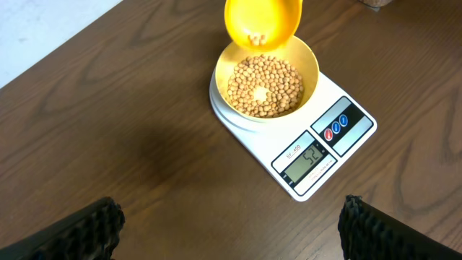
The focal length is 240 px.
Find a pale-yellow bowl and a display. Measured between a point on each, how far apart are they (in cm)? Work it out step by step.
Pale-yellow bowl: at (296, 53), depth ≈ 29.7 cm
Display: at (305, 162), depth ≈ 29.6 cm
Gap in the image plane ≈ 13.9 cm
Depth gap = 29.7 − 29.6 = 0.1 cm
Total distance = √(gap in the image plane² + depth gap²) = √(13.9² + 0.1²) = 13.9 cm
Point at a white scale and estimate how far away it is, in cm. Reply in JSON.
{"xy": [302, 147], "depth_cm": 30.1}
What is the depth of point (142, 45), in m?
0.409
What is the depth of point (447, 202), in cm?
28.0
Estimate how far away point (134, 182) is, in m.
0.324
